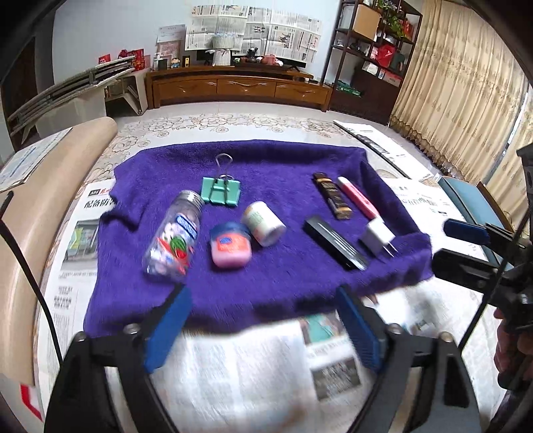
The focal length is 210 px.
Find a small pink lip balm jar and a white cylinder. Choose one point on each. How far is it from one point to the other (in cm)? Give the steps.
Small pink lip balm jar: pixel (230, 238), depth ≈ 17.2 cm
White cylinder: pixel (265, 226), depth ≈ 17.7 cm
Gap in the image plane ≈ 3.1 cm
Depth gap = 17.7 - 17.2 = 0.5 cm
Total distance = √(gap in the image plane² + depth gap²) = √(3.1² + 0.5²) = 3.1 cm
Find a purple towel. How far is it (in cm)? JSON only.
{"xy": [156, 178], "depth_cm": 22.4}
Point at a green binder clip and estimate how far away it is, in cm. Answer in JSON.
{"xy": [221, 190], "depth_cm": 21.6}
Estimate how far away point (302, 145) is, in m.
0.275
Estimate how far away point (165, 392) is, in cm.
10.4
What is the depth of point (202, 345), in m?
0.135
